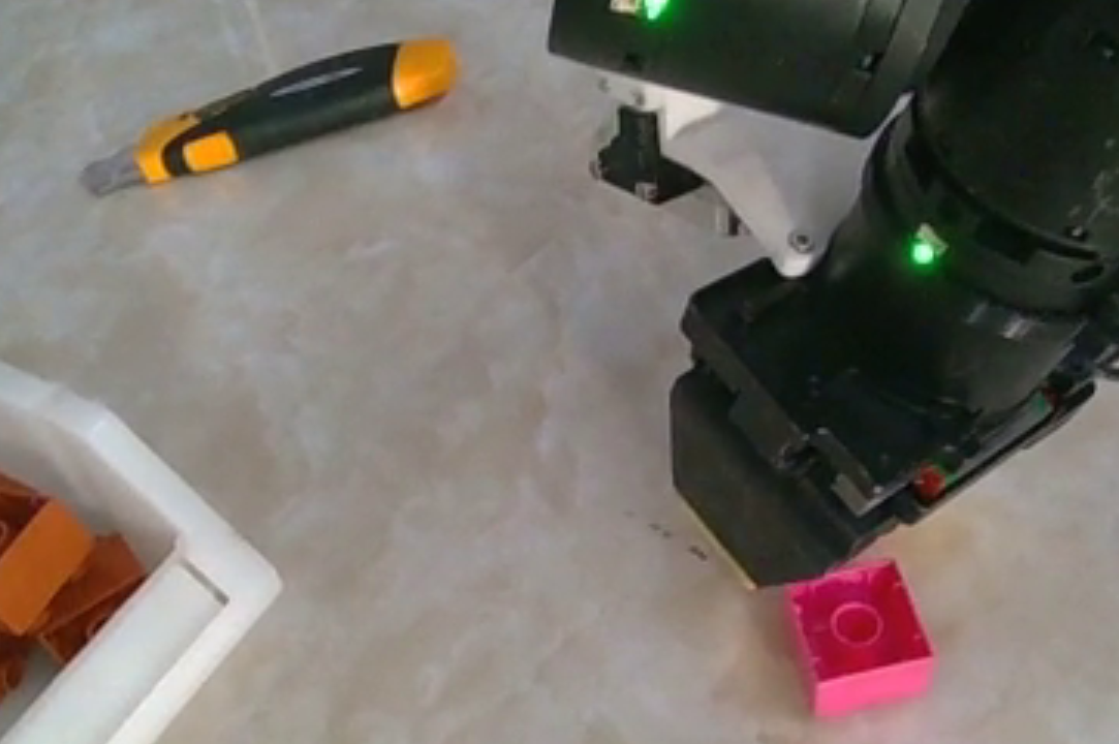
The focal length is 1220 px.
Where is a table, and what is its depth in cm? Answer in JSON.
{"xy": [429, 457], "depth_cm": 39.3}
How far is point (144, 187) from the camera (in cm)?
49.3
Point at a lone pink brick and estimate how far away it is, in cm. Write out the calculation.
Position in the image: (860, 637)
Opposite edges: (799, 655), (917, 618)
Size in pixels = √((917 − 799)² + (655 − 618)²) = 124 px
Physical size ≈ 3.3 cm
Distance = focal length × physical size ÷ size in pixels = 1220 × 3.3 ÷ 124 = 32.5 cm
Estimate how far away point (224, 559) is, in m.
0.324
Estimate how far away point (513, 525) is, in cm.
37.5
